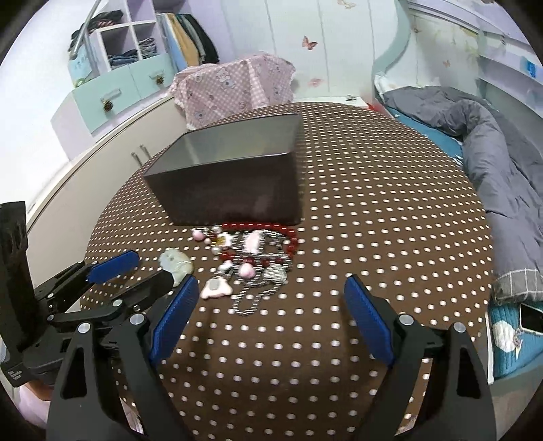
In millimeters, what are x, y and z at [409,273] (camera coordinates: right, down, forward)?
(102, 38, 127)

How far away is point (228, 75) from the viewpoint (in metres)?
0.882

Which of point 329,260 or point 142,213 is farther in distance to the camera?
point 142,213

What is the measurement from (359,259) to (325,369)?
8.3 centimetres

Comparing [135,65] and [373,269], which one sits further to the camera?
[135,65]

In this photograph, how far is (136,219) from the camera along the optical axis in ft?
0.788

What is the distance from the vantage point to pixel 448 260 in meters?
0.123

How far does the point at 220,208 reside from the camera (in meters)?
0.182

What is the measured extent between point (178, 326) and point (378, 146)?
0.968 feet

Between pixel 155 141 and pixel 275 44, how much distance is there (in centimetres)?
121.1

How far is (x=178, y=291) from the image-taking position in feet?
0.302

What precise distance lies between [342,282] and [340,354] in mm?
51

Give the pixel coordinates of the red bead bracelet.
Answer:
(291,237)

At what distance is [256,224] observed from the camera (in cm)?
18.1

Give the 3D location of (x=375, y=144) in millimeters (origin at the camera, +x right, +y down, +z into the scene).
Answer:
(147, -109, 254)

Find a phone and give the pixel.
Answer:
(531,319)

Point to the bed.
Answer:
(502,159)

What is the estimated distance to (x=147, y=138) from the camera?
82.0 centimetres

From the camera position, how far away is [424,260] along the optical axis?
0.425 ft

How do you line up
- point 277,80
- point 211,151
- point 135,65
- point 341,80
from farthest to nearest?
point 341,80 → point 277,80 → point 135,65 → point 211,151
